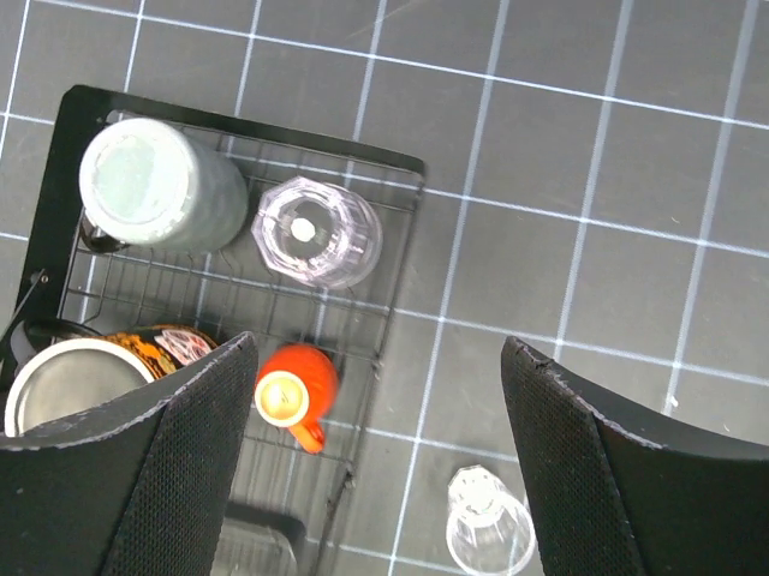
Which object has the larger distance to the gripper's fingertips, the rack at pixel [222, 293] or the mug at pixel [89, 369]?
A) the rack
B) the mug
A) the rack
Relative position in the image: is the orange cup right or left of the mug?
A) right
B) left
A) right
Can you tell me whether moving the gripper 100 mm forward would leave its fingertips short of the orange cup?
A) Yes
B) No
B) No
Image-space vertical direction of the orange cup relative to the rack at pixel [222, 293]: up or down?
A) down
B) up
A) down
